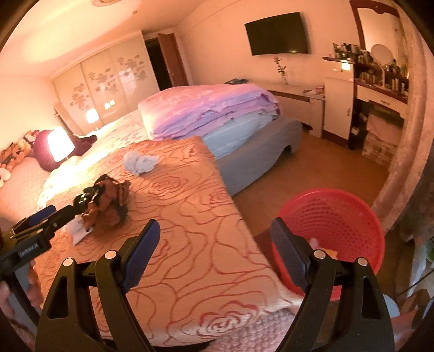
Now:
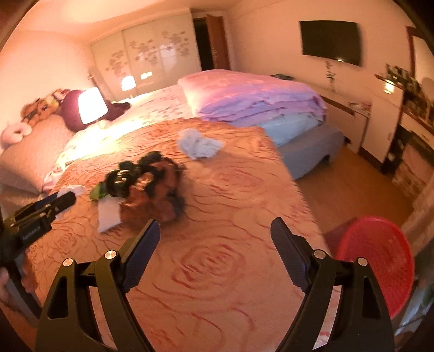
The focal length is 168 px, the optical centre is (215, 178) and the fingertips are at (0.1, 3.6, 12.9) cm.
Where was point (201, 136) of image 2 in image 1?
[139, 155]
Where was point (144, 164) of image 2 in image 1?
[95, 184]
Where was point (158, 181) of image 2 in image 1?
[101, 194]
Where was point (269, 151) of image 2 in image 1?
[197, 154]
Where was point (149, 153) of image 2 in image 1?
[101, 176]
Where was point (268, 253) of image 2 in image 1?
[188, 236]
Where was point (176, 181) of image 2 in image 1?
[118, 193]
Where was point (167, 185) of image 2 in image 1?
[108, 195]
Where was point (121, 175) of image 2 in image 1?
[83, 197]
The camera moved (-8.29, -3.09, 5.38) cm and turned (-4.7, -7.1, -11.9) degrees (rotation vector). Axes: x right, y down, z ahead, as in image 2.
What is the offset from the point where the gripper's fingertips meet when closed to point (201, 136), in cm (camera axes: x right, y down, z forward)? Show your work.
In image 1: (139, 155)
Lens distortion: too large to triangulate
Estimated depth ≈ 31.0 cm
Right of the camera ≈ -2.7 cm
Down from the camera ≈ -7.9 cm
From the fingertips = (right, down, depth) − fingertips = (-2.7, -7.9, 31.0) − (0.1, 3.6, 12.9) = (-2.8, -11.5, 18.1) cm
Between the fingers? no
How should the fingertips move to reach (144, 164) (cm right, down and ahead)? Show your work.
In image 1: (95, 184)
Lens distortion: too large to triangulate
Estimated depth ≈ 23.4 cm
Right of the camera ≈ -10.6 cm
Down from the camera ≈ -2.1 cm
From the fingertips = (right, down, depth) − fingertips = (-10.6, -2.1, 23.4) − (0.1, 3.6, 12.9) = (-10.7, -5.7, 10.5) cm
Between the fingers? no
